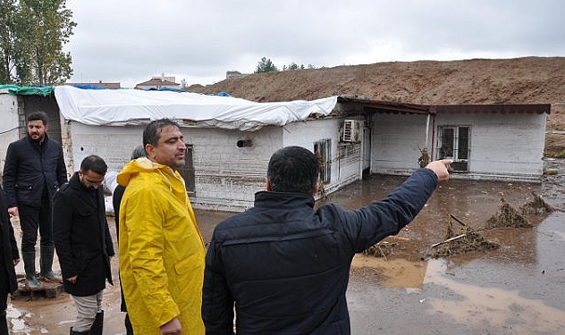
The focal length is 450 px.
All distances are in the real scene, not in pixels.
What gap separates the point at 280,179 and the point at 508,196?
461 inches

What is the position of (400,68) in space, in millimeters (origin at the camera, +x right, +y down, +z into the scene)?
(8761, -7396, 33199)

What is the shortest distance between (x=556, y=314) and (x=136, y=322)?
4668 millimetres

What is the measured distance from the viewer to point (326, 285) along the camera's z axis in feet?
5.93

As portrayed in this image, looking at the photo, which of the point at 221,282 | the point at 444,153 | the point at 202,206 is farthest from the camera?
the point at 444,153

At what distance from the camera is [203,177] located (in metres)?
10.5

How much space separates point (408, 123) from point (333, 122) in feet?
13.0

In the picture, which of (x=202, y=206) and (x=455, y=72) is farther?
(x=455, y=72)

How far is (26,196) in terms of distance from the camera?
5138 mm

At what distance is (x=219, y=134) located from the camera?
1013cm

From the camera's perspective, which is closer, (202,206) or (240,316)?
(240,316)

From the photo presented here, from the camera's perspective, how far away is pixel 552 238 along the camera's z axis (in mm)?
7887

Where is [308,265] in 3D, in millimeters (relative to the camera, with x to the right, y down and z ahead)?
(104, 388, 1757)

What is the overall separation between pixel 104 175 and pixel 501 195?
1115 centimetres

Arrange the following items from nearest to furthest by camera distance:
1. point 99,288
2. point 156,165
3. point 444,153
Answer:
point 156,165 → point 99,288 → point 444,153

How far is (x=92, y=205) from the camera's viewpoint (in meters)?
3.72

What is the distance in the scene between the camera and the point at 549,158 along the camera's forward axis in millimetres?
19106

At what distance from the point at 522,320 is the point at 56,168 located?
5.65m

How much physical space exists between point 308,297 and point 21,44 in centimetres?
2330

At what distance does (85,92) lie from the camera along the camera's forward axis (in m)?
11.8

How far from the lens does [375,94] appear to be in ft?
104

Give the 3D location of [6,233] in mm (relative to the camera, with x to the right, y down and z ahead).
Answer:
(-2049, 491, 3318)

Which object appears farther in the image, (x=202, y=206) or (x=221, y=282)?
(x=202, y=206)
